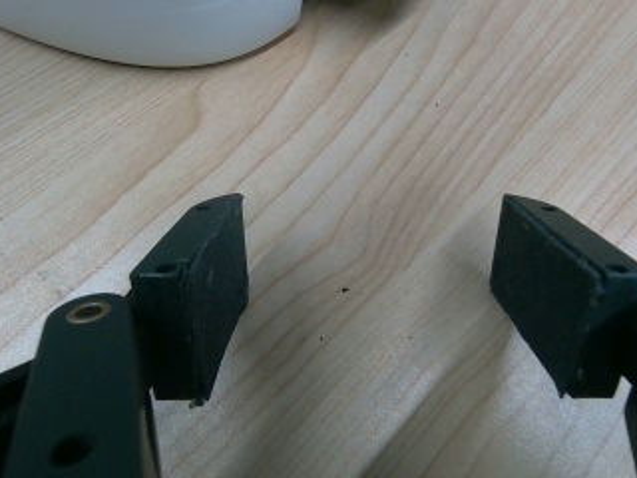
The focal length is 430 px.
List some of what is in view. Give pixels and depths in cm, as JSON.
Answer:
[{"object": "trash bin", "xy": [140, 26], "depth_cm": 12.4}]

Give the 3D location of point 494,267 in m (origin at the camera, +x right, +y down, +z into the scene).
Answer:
(0.042, 0.007, 0.099)

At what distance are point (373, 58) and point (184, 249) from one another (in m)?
0.099

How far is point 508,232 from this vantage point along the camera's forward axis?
0.086 metres

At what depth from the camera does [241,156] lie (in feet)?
0.404

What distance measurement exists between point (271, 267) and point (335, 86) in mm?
62

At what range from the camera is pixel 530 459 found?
0.284 ft

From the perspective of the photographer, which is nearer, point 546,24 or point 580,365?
point 580,365

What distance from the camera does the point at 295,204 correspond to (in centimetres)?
11.6

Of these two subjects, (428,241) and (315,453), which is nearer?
(315,453)

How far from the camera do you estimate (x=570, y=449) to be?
8.7 centimetres

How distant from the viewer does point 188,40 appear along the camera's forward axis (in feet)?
0.419

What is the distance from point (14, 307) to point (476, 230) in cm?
11.5

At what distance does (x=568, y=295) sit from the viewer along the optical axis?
6.5 centimetres

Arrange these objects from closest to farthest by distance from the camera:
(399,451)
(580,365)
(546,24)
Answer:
(580,365) → (399,451) → (546,24)

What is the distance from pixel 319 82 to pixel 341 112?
1.4 centimetres

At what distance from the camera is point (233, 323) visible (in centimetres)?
8.6

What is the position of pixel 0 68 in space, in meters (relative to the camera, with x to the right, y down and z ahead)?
(-0.100, -0.054, 0.141)
